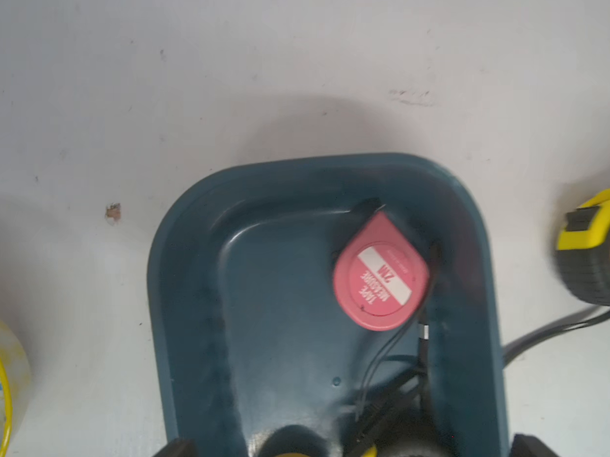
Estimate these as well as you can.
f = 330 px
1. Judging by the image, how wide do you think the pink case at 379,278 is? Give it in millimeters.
57 mm
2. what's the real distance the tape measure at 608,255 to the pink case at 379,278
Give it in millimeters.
152 mm
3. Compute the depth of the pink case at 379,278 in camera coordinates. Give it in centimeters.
20.4 cm
